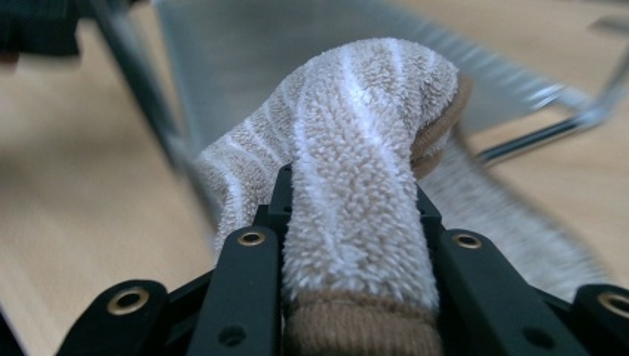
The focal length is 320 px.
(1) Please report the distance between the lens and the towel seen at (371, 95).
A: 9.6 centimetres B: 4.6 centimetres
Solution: A: 9.6 centimetres
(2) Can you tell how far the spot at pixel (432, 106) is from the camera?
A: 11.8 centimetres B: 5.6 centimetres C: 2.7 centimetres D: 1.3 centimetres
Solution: A: 11.8 centimetres
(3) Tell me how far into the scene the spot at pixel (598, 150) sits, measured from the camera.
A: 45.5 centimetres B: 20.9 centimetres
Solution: B: 20.9 centimetres
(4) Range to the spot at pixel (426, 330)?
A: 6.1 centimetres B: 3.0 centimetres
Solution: A: 6.1 centimetres
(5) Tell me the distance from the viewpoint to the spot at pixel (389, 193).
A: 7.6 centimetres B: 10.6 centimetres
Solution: A: 7.6 centimetres
